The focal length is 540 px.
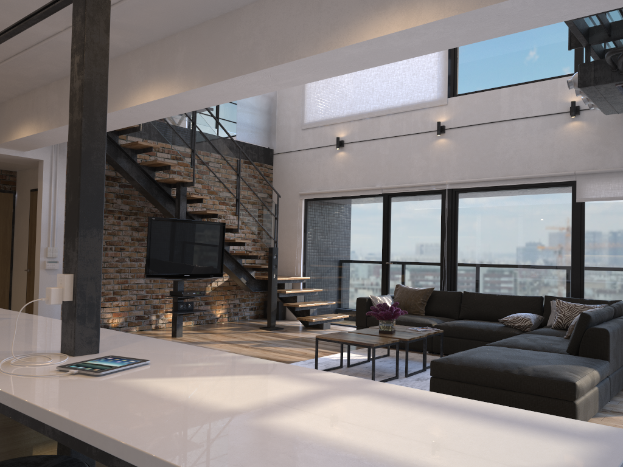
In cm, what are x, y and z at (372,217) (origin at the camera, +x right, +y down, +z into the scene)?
(93, -36, 821)

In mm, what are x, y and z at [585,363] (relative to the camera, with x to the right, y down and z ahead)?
(1967, 873, 3872)

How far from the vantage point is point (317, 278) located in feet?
29.0

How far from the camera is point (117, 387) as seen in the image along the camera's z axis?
152 cm

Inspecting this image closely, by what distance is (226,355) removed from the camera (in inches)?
79.9

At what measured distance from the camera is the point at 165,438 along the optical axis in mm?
1107

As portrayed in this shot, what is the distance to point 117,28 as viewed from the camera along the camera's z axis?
3820 mm

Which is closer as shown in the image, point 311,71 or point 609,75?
point 311,71

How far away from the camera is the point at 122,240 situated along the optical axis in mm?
7222

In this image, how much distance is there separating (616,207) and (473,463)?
6.09 metres

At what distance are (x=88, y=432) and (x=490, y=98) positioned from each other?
272 inches

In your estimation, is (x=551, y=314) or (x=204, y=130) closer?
(x=551, y=314)

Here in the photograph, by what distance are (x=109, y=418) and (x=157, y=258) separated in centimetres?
550

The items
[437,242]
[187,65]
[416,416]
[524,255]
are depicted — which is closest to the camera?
[416,416]

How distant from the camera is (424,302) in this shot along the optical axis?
6859mm

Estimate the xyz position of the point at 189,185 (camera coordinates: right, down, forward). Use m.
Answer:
(-1.57, -0.72, 6.93)

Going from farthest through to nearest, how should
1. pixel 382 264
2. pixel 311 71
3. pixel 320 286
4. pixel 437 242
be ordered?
pixel 320 286 > pixel 382 264 > pixel 437 242 > pixel 311 71

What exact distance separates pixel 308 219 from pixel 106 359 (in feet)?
23.8

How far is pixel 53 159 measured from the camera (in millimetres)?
6501

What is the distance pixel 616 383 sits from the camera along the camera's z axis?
4298mm

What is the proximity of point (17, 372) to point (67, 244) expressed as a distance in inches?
20.1

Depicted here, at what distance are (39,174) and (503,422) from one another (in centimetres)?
651

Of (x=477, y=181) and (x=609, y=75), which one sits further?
(x=477, y=181)
